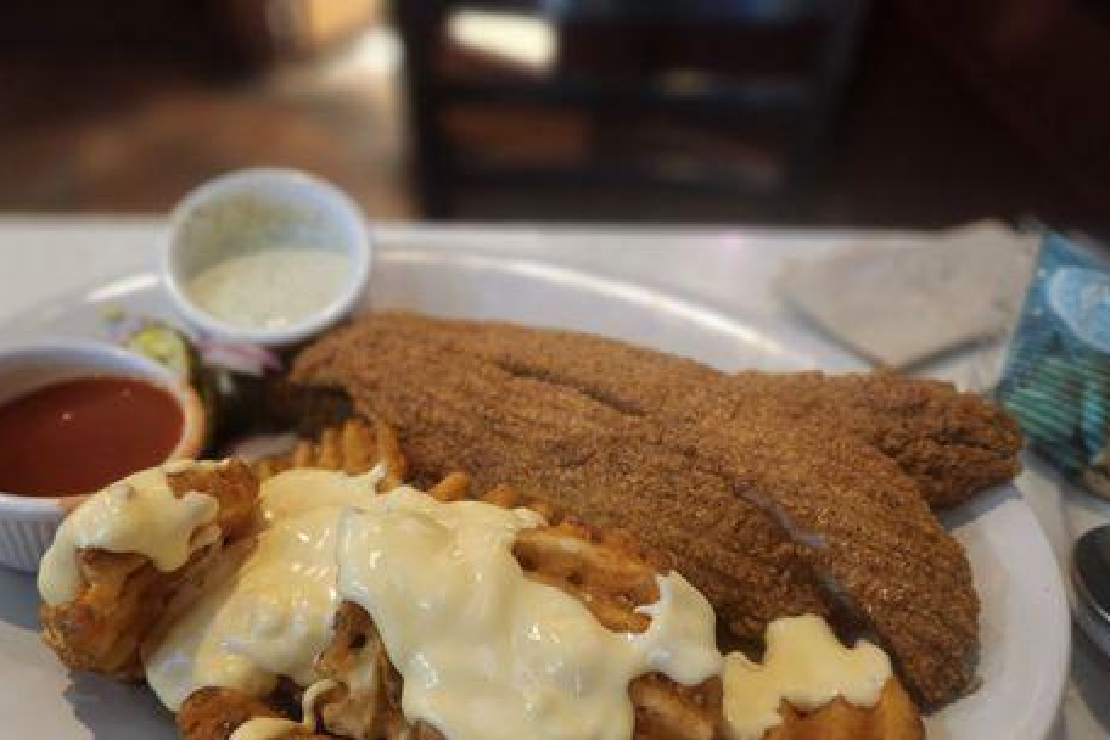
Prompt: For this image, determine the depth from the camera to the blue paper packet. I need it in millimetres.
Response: 414 millimetres

